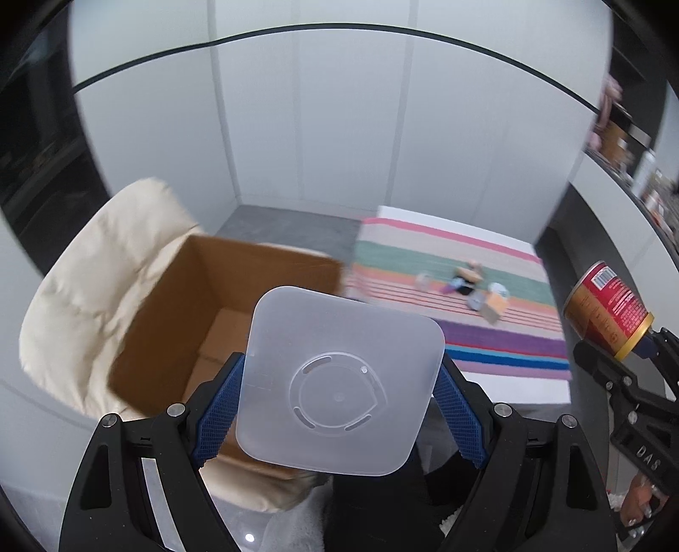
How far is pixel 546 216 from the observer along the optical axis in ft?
3.38

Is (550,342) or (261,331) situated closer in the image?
(261,331)

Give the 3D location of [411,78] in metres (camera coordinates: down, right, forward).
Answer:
(-0.839, 0.300, 0.771)

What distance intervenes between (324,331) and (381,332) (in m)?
0.02

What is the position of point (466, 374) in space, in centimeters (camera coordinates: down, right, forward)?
(17.1, 25.2, 44.7)

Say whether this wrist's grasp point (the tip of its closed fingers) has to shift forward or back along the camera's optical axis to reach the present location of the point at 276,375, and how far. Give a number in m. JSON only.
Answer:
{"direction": "back", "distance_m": 0.036}

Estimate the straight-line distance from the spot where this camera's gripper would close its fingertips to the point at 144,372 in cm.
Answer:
36.4

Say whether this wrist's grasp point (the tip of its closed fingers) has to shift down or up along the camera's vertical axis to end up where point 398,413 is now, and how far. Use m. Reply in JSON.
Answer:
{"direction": "down", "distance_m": 0.018}

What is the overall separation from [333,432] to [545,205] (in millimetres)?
1492

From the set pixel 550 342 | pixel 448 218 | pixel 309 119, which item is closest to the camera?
pixel 550 342

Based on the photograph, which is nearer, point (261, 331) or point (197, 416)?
point (197, 416)

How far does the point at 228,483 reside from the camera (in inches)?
10.21

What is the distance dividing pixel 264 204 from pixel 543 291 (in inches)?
58.06

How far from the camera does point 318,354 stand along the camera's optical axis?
0.10 m

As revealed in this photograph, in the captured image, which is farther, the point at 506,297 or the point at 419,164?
the point at 419,164

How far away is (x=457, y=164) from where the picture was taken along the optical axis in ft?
3.34

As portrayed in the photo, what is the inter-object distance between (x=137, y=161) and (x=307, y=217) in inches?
37.82

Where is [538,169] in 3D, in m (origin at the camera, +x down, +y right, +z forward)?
(-0.558, 0.955, 0.871)

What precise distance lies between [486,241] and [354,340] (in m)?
0.76

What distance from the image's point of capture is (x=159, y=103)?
64.6cm

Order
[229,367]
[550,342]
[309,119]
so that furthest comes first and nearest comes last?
[309,119]
[550,342]
[229,367]

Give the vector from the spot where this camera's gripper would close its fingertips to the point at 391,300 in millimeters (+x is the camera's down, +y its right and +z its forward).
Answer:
(-6, 117, 420)

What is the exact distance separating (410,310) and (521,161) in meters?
1.00

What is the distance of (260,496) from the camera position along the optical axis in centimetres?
25.9

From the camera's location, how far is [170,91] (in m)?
0.67

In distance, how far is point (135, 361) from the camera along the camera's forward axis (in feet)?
0.94

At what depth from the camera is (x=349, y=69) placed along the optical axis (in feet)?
2.62
